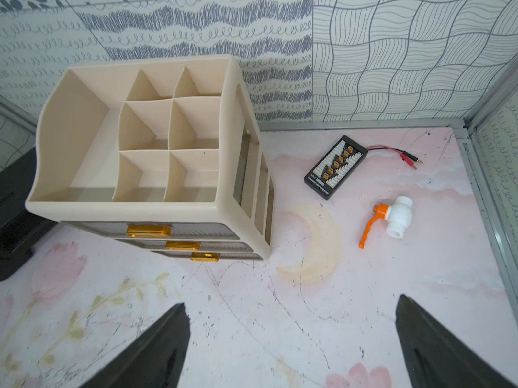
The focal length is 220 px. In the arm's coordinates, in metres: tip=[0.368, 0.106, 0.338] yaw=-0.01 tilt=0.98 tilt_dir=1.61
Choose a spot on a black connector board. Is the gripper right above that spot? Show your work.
Black connector board: at (324, 178)
Where the gripper would land: (304, 320)
Offset right in the image ≈ 0.049 m
Offset up in the image ≈ 0.251 m
Image right, in the arm's axes = (cos(yaw), sin(yaw)) = (cos(-0.01), sin(-0.01)) = (1.000, -0.010)
Image up, in the arm's axes = (-sin(yaw), cos(yaw)) = (0.010, 1.000)
Move = offset right * image right + offset up * image up = 0.049 * (1.000, -0.010) + 0.251 * (0.010, 1.000) = (0.052, 0.251) m
Target = tip + move = (0.368, 0.106) + (0.052, 0.251) = (0.420, 0.357) m
Distance to move = sqrt(0.052^2 + 0.251^2) = 0.256 m
Lined up (within 0.02 m)? 0.256 >= 0.02, so no
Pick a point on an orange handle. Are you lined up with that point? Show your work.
Orange handle: at (381, 209)
Where the gripper would land: (304, 320)
Offset right in the image ≈ 0.151 m
Offset up in the image ≈ 0.177 m
Image right, in the arm's axes = (cos(yaw), sin(yaw)) = (cos(-0.01), sin(-0.01)) = (1.000, -0.010)
Image up, in the arm's axes = (-sin(yaw), cos(yaw)) = (0.010, 1.000)
Move = offset right * image right + offset up * image up = 0.151 * (1.000, -0.010) + 0.177 * (0.010, 1.000) = (0.153, 0.175) m
Target = tip + move = (0.368, 0.106) + (0.153, 0.175) = (0.521, 0.281) m
Distance to move = sqrt(0.153^2 + 0.175^2) = 0.232 m
Lined up (within 0.02 m)? 0.232 >= 0.02, so no
